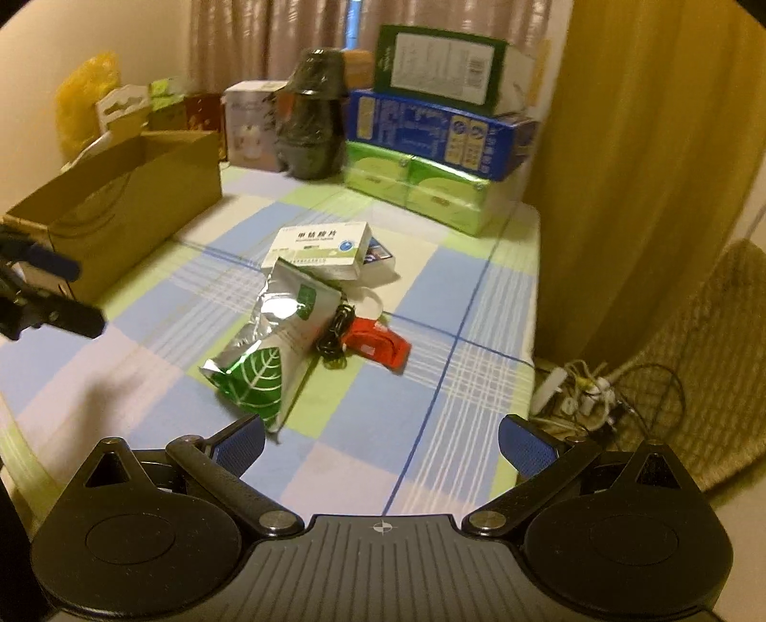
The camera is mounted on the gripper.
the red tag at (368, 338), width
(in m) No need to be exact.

0.04 m

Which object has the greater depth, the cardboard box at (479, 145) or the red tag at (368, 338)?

the cardboard box

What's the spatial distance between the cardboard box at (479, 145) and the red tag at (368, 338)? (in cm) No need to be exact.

34 cm

